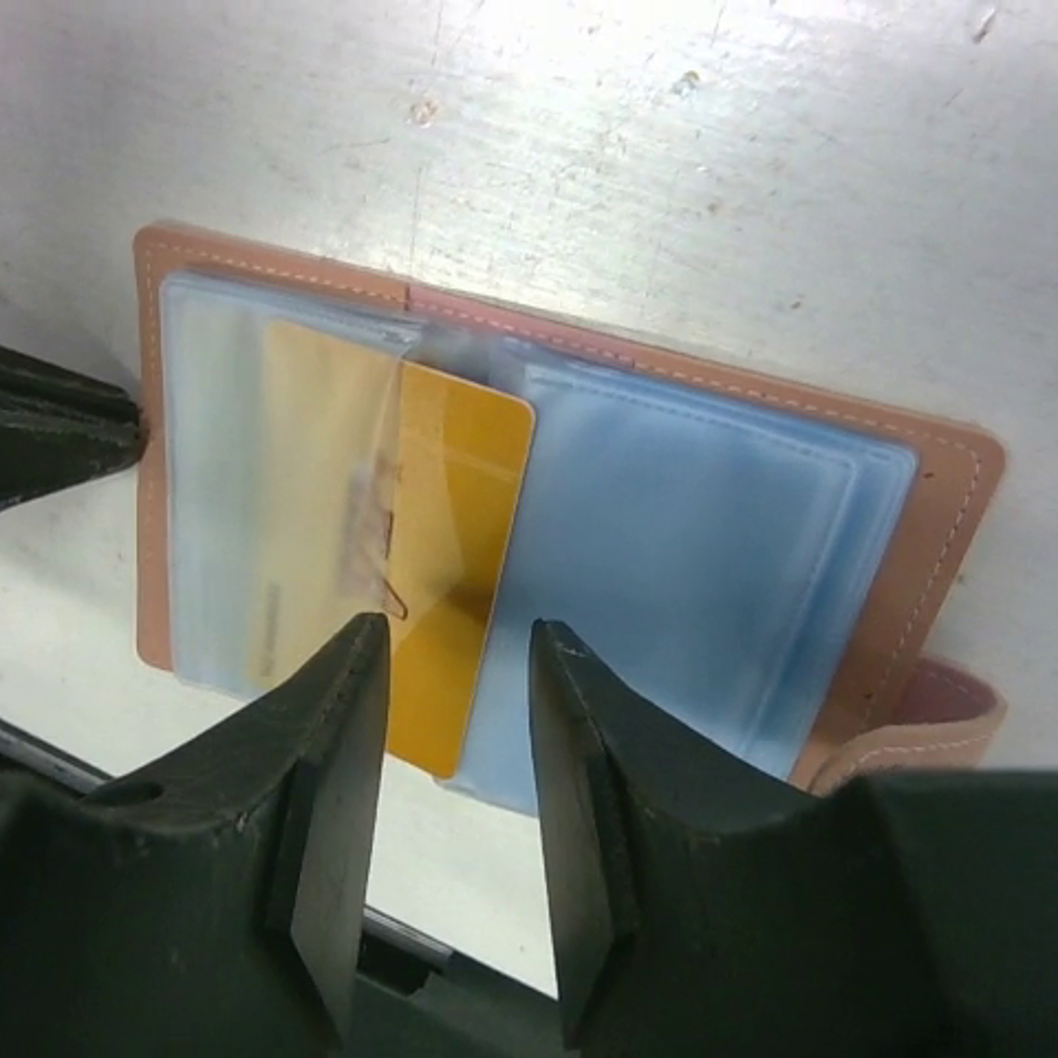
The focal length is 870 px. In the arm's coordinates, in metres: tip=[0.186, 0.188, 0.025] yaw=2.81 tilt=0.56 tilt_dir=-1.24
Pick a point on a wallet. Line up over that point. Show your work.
Wallet: at (466, 468)
Where the gripper would land: (494, 584)
Gap right in the picture ≈ -0.006 m
Gap up in the picture ≈ 0.022 m
Picture right, in the arm's axes = (cos(yaw), sin(yaw)) = (cos(2.81), sin(2.81)) = (-0.946, 0.326)
Picture up, in the arm's axes = (-sin(yaw), cos(yaw)) = (-0.326, -0.946)
Move = gap right × picture right + gap up × picture up = -0.006 × (-0.946, 0.326) + 0.022 × (-0.326, -0.946) = (-0.001, -0.023) m
New position = tip + move = (0.186, 0.188) + (-0.001, -0.023) = (0.185, 0.165) m
Length of the move = √((-0.001)² + (-0.023)²) = 0.023 m
Already lined up (within 0.02 m)? 0.023 ≥ 0.02, so no
